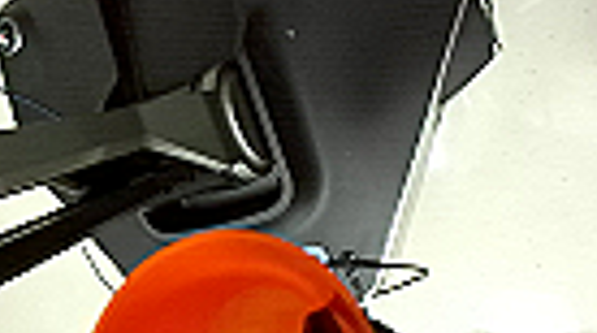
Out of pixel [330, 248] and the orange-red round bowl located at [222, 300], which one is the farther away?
pixel [330, 248]
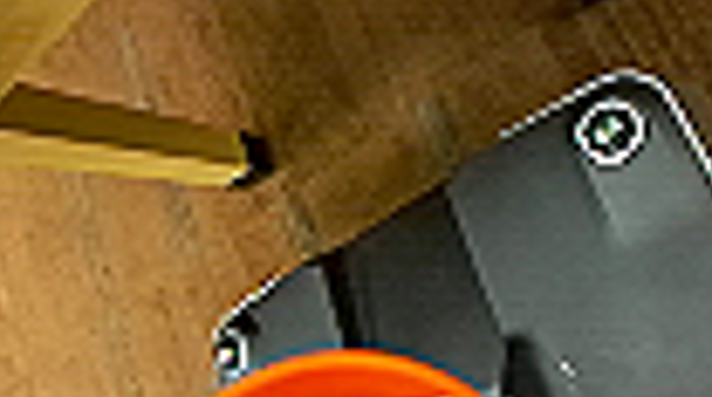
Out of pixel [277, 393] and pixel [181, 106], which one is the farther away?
pixel [181, 106]
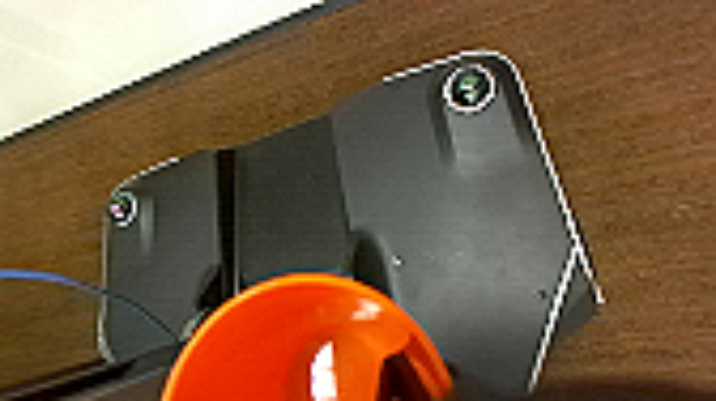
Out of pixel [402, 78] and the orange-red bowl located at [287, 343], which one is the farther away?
pixel [402, 78]
